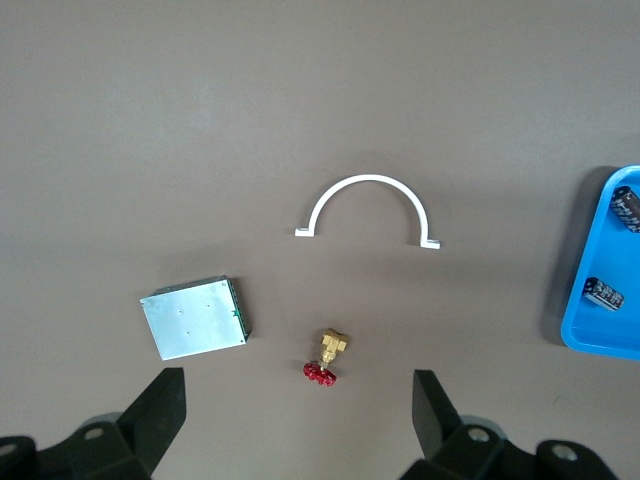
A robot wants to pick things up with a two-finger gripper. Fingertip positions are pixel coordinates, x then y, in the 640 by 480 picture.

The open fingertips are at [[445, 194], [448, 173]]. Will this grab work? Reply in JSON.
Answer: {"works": false, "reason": "misses"}

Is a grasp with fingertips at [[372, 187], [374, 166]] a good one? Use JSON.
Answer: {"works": true}

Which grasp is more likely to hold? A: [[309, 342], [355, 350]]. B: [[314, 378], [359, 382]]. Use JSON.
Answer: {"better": "A", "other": "slips"}

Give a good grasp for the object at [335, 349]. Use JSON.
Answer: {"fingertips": [[314, 348], [339, 359]]}

